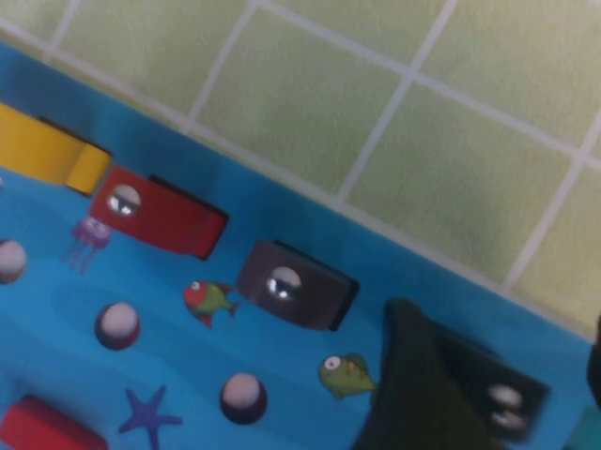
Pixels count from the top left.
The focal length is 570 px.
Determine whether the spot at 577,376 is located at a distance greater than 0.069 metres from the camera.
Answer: yep
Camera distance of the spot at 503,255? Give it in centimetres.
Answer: around 15.2 centimetres
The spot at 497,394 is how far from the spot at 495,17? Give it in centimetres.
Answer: around 10.2 centimetres
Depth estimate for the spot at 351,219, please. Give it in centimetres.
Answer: around 15.8 centimetres
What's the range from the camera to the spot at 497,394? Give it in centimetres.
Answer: around 12.3 centimetres
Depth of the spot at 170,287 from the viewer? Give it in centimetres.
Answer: around 15.2 centimetres
